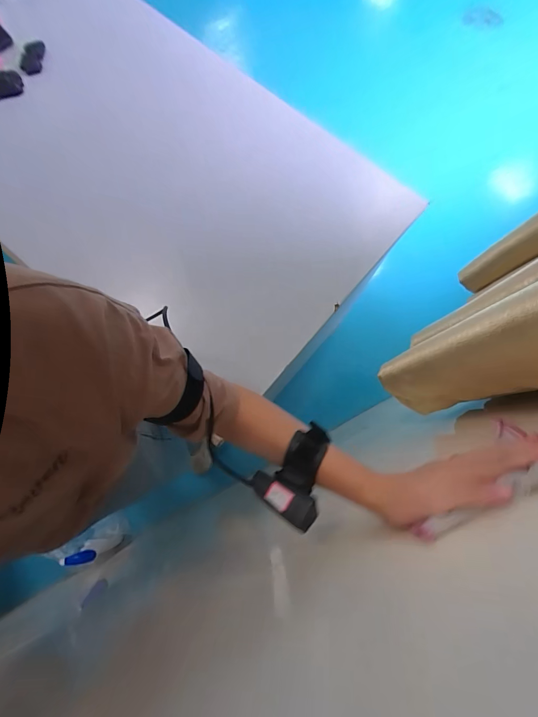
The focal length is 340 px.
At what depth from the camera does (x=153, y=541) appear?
3.603ft

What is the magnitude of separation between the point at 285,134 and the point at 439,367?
613 millimetres

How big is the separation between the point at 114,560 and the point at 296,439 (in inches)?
40.66

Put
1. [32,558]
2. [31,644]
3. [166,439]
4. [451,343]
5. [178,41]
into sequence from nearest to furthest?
[451,343], [166,439], [178,41], [31,644], [32,558]

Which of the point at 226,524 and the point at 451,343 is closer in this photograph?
the point at 451,343

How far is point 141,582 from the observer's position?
1.020 metres

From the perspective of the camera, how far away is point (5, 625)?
0.947m

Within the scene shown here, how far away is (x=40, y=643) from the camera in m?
0.893

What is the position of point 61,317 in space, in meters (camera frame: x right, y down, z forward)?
(-0.122, -0.024, 0.199)

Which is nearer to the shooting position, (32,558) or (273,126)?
(273,126)

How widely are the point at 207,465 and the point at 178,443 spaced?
0.458 m

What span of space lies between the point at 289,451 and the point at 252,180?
0.795 meters

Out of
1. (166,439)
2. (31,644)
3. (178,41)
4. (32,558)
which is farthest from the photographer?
(32,558)

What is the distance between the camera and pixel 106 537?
1092mm

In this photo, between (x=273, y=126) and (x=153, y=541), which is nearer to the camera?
(x=273, y=126)

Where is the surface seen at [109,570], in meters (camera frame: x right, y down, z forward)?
(-0.487, 0.647, 1.034)

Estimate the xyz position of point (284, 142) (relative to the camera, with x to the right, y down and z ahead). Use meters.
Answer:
(0.035, -0.485, 0.759)

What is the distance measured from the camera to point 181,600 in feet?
3.233

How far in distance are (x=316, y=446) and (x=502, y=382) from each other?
21.8 cm

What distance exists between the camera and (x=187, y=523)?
114.2 centimetres

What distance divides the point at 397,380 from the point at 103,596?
3.407 feet

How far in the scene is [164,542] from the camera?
110.0 cm

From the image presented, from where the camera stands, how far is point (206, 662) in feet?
2.784
